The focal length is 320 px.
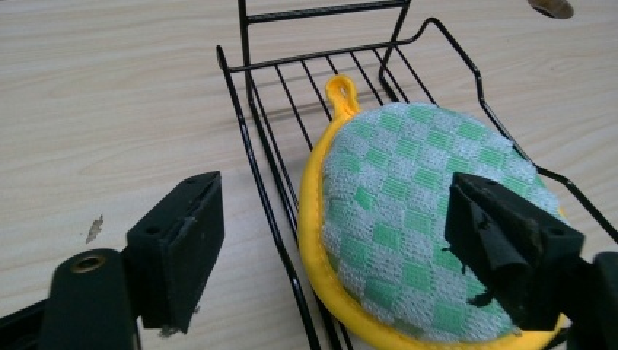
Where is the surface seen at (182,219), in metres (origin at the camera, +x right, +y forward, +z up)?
(-0.028, 0.071, -0.010)

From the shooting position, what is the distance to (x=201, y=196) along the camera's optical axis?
8.2cm

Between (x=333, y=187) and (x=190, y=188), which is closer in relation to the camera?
(x=190, y=188)

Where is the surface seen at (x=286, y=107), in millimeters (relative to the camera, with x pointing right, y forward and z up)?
(-17, 230, 49)

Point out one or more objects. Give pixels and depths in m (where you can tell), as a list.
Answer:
- black wire rack (279,212)
- pot holder (408,235): 0.120 m

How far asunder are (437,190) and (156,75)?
0.688ft

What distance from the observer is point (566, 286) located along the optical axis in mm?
63

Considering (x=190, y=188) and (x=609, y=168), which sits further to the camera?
(x=609, y=168)

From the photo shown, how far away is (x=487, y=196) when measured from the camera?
0.263 ft

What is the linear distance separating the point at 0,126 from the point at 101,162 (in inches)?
2.77

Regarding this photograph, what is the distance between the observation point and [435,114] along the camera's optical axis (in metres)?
0.152

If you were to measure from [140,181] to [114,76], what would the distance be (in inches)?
3.65

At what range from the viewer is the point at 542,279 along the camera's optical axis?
0.063 m

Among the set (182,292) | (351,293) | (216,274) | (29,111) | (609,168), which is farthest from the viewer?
(609,168)

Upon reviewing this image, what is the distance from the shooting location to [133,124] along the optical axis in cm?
20.8

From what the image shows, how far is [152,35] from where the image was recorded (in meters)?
0.252

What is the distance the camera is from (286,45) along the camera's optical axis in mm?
261

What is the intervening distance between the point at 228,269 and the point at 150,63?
16.8 centimetres
